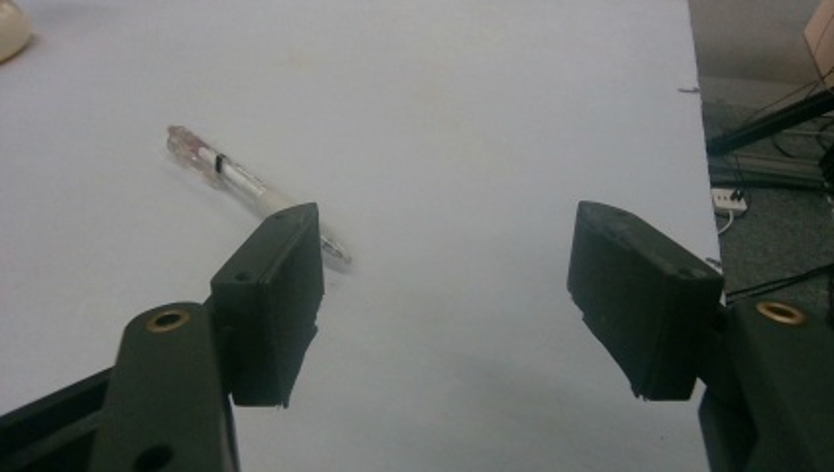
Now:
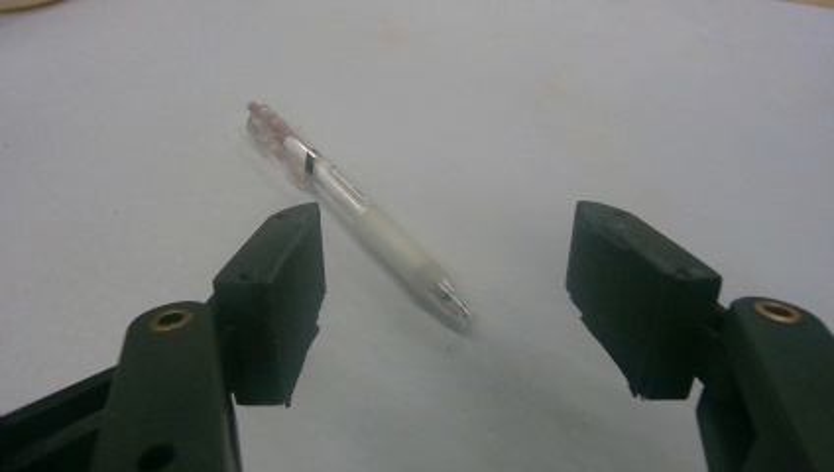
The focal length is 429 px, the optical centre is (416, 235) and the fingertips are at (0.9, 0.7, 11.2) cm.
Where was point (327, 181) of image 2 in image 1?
[233, 176]
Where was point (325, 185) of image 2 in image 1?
[233, 180]
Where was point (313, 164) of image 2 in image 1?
[221, 164]
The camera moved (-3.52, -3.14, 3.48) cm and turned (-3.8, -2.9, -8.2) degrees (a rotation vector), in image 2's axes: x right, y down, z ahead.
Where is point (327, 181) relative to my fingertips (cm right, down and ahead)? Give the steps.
In image 1: (233, 176)
Lens distortion: small
With the camera's turn undone = (233, 176) rotated by (3.8, 2.9, 8.2) degrees = (268, 124)
Parallax in x = 268 − 327 = -59 px
Pixels from centre = 268 − 416 = -148 px
Depth = (focal length × move right − pixels from centre × move ahead) ÷ parallax = (429 × (-3.52) − (-148) × 3.48) ÷ (-59) = (-1510.08 − (-515.04)) ÷ (-59) = -995.04 ÷ (-59) = 16.9 cm
Right of the camera = (x − centre x) × depth ÷ focal length = (327 − 416) × 16.9 ÷ 429 = -3.5 cm
Down from the camera = (y − centre y) × depth ÷ focal length = (181 − 235) × 16.9 ÷ 429 = -2.1 cm
From the fingertips = (right, down, depth) − fingertips = (-3.5, -2.1, 16.9) − (0.9, 0.7, 11.2) = (-4.4, -2.8, 5.7) cm
Between the fingers? no
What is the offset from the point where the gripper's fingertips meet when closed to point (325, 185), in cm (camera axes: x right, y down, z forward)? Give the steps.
In image 1: (233, 180)
Lens distortion: small
With the camera's turn undone = (233, 180) rotated by (3.8, 2.9, 8.2) degrees = (268, 128)
Parallax in x = 268 − 325 = -57 px
Pixels from centre = 268 − 416 = -148 px
Depth = (focal length × move right − pixels from centre × move ahead) ÷ parallax = (429 × (-3.52) − (-148) × 3.48) ÷ (-57) = (-1510.08 − (-515.04)) ÷ (-57) = -995.04 ÷ (-57) = 17.5 cm
Right of the camera = (x − centre x) × depth ÷ focal length = (325 − 416) × 17.5 ÷ 429 = -3.7 cm
Down from the camera = (y − centre y) × depth ÷ focal length = (185 − 235) × 17.5 ÷ 429 = -2.0 cm
From the fingertips = (right, down, depth) − fingertips = (-3.7, -2.0, 17.5) − (0.9, 0.7, 11.2) = (-4.6, -2.7, 6.3) cm
Between the fingers? no
